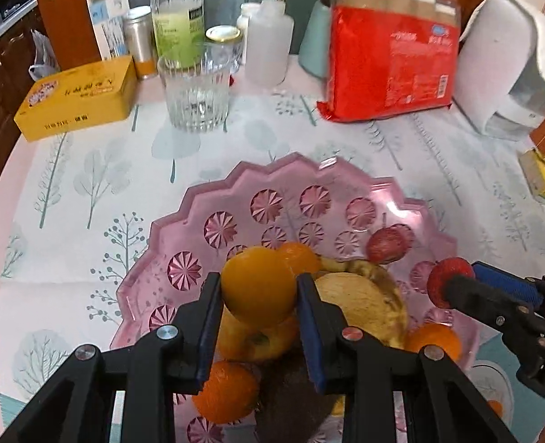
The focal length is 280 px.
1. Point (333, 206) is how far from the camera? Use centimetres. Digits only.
24.1
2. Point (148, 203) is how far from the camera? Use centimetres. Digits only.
26.3
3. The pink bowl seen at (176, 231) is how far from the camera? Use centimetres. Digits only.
19.1
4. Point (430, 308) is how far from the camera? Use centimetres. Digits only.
20.8
